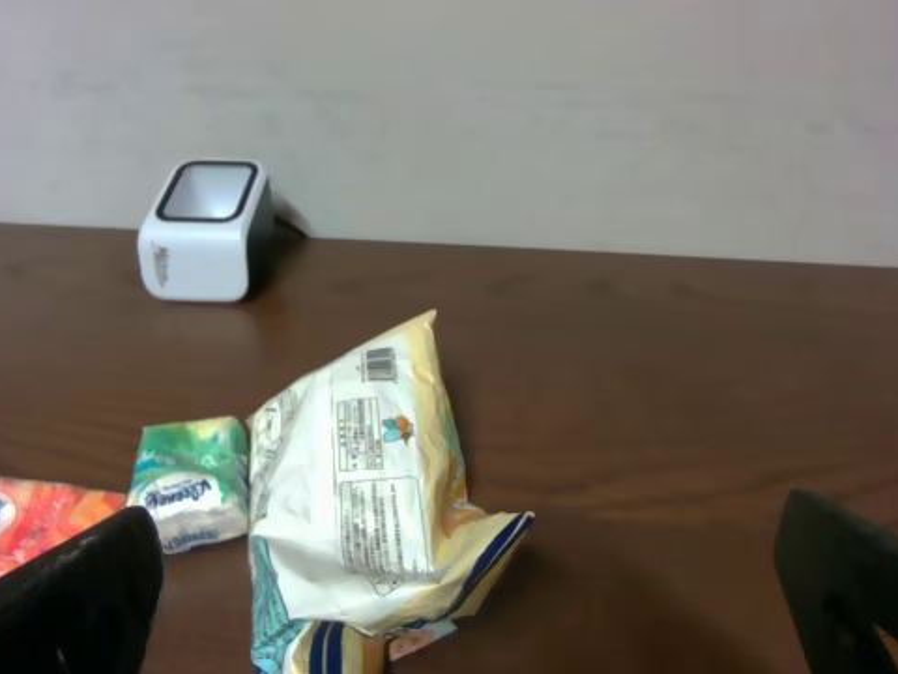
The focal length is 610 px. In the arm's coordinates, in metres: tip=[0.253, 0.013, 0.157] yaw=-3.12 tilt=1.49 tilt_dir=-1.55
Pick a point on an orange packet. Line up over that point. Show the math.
Orange packet: at (30, 513)
Going straight down, the gripper lands: below the image
Gap right in the image: about -0.189 m
Gap up in the image: about 0.130 m
Image right, in the arm's axes = (cos(yaw), sin(yaw)) = (cos(-3.12), sin(-3.12)) = (-1.000, -0.022)
Image up, in the arm's axes = (-sin(yaw), cos(yaw)) = (0.022, -1.000)
Move = gap right * image right + gap up * image up = -0.189 * (-1.000, -0.022) + 0.130 * (0.022, -1.000) = (0.192, -0.126) m
Target = tip + move = (0.253, 0.013) + (0.192, -0.126) = (0.445, -0.113) m
Length of the move = sqrt(0.192^2 + (-0.126)^2) = 0.230 m
Lined up to begin with (within 0.02 m)? 0.230 >= 0.02, so no
